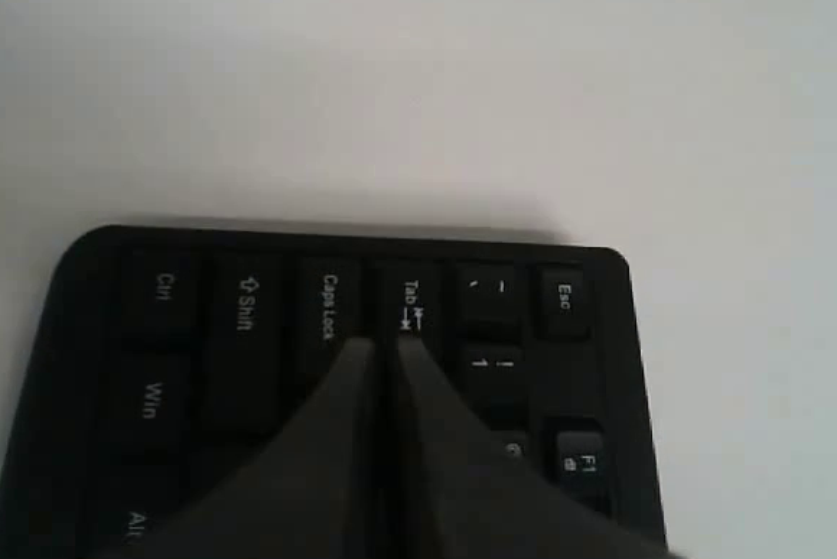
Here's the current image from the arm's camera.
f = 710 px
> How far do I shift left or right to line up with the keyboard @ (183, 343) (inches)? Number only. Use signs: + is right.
-1.7
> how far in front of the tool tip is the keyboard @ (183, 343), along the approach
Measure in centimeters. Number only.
4.0
